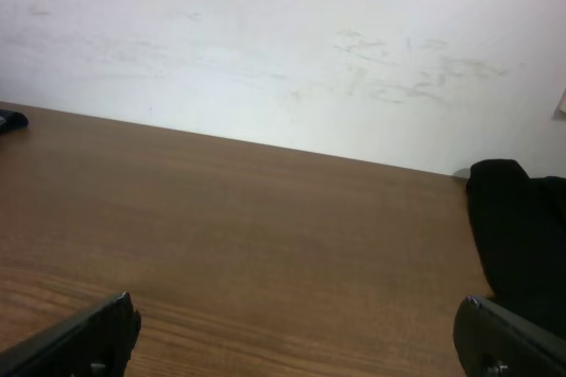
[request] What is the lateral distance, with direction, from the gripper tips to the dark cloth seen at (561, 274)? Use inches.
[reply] Close to 12.1 in right.
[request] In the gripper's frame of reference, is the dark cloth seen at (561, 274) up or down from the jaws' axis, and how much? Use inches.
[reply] Go 7.4 in down.
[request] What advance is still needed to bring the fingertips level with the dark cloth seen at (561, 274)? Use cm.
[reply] Around 24.7 cm to go.
